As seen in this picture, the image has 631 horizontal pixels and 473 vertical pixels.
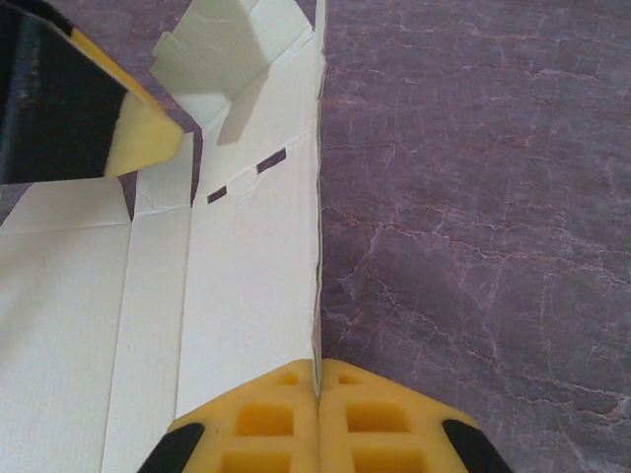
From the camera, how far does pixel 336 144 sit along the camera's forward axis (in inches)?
10.70

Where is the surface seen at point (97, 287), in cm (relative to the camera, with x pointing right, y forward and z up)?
(-10.9, 18.7, -2.6)

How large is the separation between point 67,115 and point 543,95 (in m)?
0.278

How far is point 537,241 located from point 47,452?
25.6 cm

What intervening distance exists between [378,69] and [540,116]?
124mm

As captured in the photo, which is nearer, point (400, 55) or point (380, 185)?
point (380, 185)

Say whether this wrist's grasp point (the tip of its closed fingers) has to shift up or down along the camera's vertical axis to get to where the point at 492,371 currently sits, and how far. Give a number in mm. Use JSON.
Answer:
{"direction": "down", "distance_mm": 30}

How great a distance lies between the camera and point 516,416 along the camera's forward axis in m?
0.172

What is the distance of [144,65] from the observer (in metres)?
0.367

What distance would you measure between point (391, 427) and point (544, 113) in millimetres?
253

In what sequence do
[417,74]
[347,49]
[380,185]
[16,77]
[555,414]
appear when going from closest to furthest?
[16,77] → [555,414] → [380,185] → [417,74] → [347,49]

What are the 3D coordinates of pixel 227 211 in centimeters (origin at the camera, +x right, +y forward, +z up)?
(-3.8, 15.9, 0.9)

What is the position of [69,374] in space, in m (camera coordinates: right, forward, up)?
(-0.113, 0.173, -0.064)

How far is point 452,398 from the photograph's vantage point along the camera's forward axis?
0.590 feet

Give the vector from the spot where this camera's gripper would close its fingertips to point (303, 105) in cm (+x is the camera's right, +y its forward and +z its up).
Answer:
(-0.6, 4.6, 8.1)

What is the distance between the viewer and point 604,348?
17.8cm

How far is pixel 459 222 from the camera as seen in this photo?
224mm

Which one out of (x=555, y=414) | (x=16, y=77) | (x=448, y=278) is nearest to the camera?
(x=16, y=77)

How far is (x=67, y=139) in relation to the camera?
141 millimetres

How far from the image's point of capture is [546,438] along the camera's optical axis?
0.166 metres

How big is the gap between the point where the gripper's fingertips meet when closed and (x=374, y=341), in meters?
0.111

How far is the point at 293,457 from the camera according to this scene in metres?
0.057

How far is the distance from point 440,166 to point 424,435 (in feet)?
0.689

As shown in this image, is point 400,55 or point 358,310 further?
point 400,55

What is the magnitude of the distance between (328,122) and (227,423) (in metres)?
0.248

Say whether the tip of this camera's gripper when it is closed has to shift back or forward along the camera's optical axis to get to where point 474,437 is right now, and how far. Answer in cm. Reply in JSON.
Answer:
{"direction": "back", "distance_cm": 3.4}

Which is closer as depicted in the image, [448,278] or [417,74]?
[448,278]
